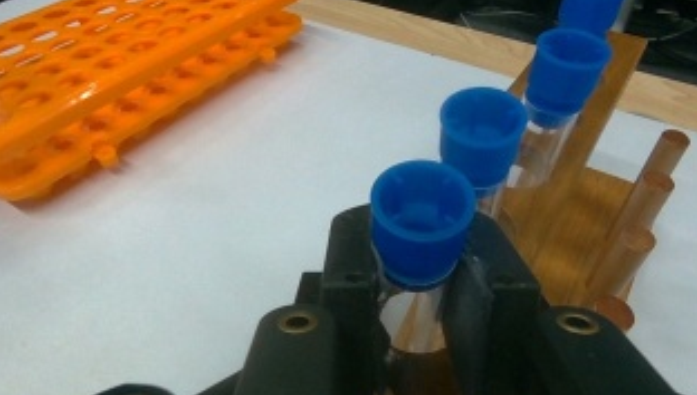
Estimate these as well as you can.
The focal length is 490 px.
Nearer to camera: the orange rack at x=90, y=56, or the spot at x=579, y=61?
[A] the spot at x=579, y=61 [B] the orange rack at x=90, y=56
A
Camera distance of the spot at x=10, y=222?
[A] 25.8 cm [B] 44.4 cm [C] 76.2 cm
A
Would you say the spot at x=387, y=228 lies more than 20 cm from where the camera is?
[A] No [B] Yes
A
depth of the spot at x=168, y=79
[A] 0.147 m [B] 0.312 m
B
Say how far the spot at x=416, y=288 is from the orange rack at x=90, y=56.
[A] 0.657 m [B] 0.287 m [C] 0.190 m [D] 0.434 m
B
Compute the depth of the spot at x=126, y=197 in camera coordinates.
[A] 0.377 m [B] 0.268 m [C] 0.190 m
B
